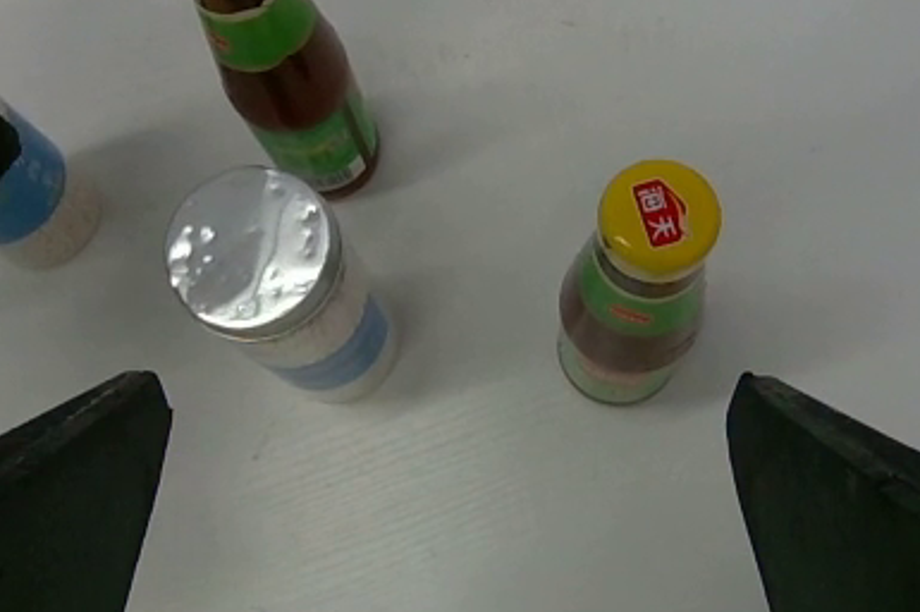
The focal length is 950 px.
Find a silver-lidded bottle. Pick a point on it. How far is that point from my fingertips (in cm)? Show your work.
Where the fingertips would meet: at (441, 393), depth: about 14.9 cm
Silver-lidded bottle: at (266, 276), depth: about 30.5 cm
Ahead = object depth - fingertip depth = 30.5 - 14.9 = 15.6 cm
Right of the fingertips: about -5.6 cm
Down from the fingertips: about -1.6 cm
Total distance = sqrt(ahead^2 + right^2 + down^2) = sqrt(15.6^2 + (-5.6)^2 + (-1.6)^2) = 16.7 cm
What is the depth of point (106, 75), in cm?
50.3
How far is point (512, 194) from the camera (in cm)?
45.9
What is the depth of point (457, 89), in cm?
47.9
